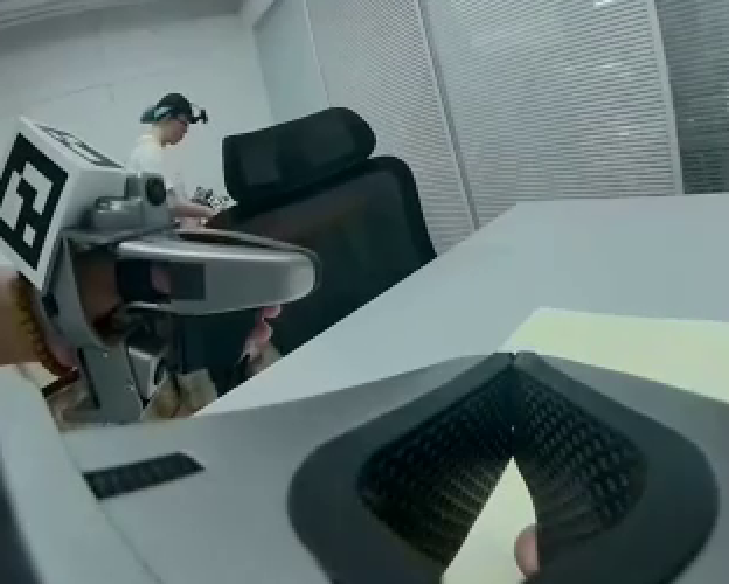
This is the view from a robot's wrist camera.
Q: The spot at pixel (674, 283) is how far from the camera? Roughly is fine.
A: roughly 37cm
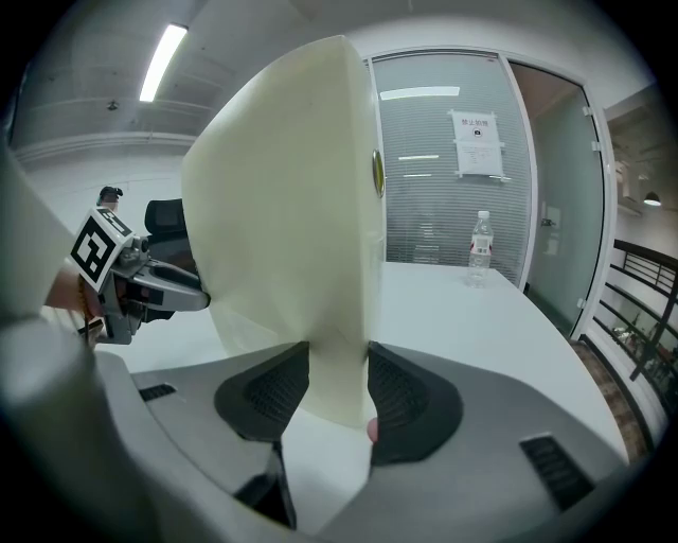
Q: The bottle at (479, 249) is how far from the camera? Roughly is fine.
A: roughly 36cm
